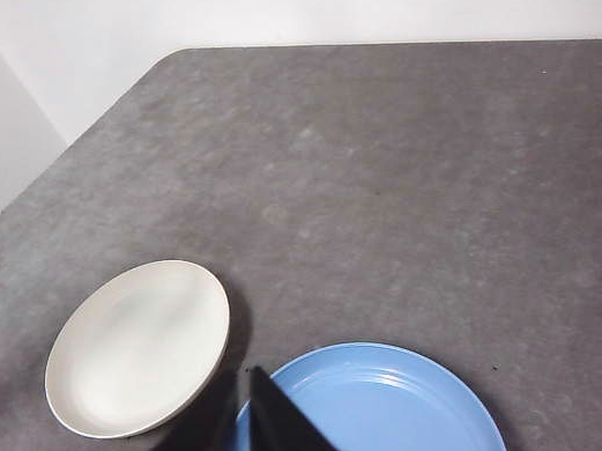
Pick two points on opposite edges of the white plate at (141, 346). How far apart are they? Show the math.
Real size ≈ 19.8 cm
Edge pixels: (63, 425), (213, 275)
Size in pixels = √((213 - 63)² + (425 - 275)²) = 212 px
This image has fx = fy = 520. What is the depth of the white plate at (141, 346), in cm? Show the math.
Distance from the camera = focal length · real size / size in pixels = 520 · 19.8 / 212 = 48.6 cm
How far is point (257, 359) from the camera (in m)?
0.479
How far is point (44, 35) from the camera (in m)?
1.213
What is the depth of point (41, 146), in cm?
150.1
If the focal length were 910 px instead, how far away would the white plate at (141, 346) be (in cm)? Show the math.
Distance from the camera = focal length · real size / size in pixels = 910 · 19.8 / 212 = 85.0 cm
